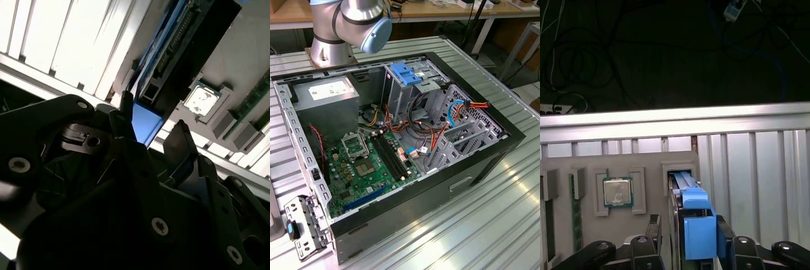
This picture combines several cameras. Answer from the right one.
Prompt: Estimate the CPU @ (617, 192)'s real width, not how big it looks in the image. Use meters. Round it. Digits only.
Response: 0.04

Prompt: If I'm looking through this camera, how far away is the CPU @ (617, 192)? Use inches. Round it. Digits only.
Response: 11

